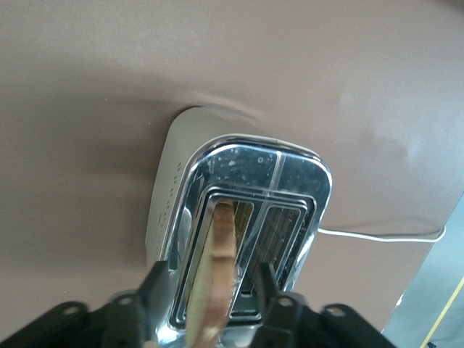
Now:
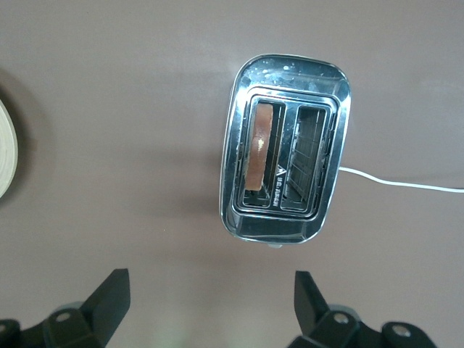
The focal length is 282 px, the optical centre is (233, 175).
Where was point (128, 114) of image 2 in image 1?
[4, 145]
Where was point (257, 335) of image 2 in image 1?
out of view
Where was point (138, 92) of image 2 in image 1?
[21, 113]
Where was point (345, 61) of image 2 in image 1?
[307, 104]
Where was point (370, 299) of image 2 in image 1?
hidden
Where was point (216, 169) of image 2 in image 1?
[140, 218]
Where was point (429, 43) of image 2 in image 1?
[388, 96]
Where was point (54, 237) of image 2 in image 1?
out of view
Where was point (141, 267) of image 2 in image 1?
hidden
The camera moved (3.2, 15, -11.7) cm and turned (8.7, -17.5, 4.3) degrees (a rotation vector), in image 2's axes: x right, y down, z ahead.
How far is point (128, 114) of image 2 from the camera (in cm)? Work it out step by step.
In image 1: (4, 145)
Lens distortion: small
Corrected for the turn = (4, 145) rotated by (-8.7, 17.5, -4.3) degrees = (122, 201)
Shift in y = 201 - 114 = 87 px
Pixels from centre = 201 - 175 = 26 px
Depth = (focal length * move down - pixels from centre * move ahead) / shift = (282 * 15 - 26 * (-11.7)) / 87 = (4230 - (-304.2)) / 87 = 4534.2 / 87 = 52.1 cm
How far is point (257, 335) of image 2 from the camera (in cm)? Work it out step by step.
In image 1: out of view, so can't triangulate
Depth ≈ 64.6 cm
